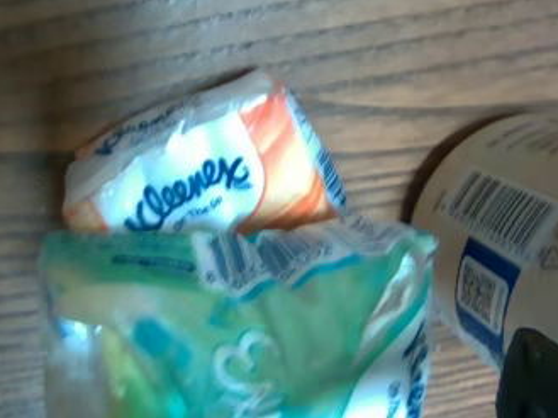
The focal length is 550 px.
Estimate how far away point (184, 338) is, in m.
0.091
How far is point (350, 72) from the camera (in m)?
0.139
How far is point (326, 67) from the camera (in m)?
0.137
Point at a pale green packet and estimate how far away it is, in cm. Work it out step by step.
Location: (238, 354)
Edge pixels: (51, 348), (425, 343)
Span in pixels = sqrt((425 - 51)^2 + (348 - 343)^2) = 374 px
Physical span ≈ 6.7 cm
Depth = focal length * physical span / span in pixels = 550 * 6.7 / 374 = 9.9 cm
